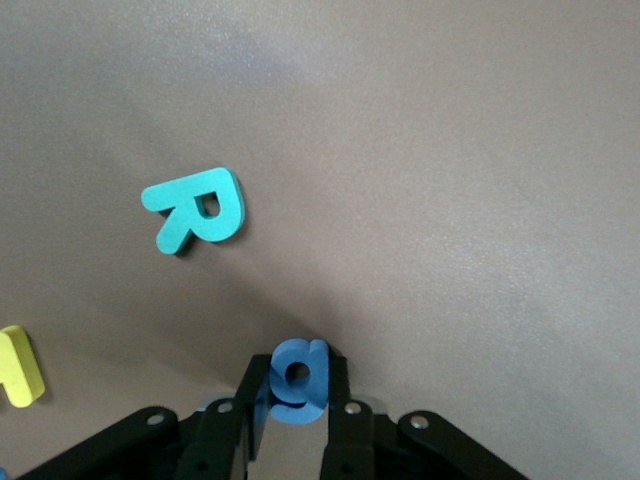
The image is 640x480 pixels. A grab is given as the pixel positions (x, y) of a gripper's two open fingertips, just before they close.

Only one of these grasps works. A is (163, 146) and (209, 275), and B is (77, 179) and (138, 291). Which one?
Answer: A

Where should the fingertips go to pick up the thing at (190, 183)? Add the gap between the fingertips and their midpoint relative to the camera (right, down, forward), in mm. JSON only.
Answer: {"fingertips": [[178, 146], [220, 268]], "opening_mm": 48, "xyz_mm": [-46, -13, 145]}

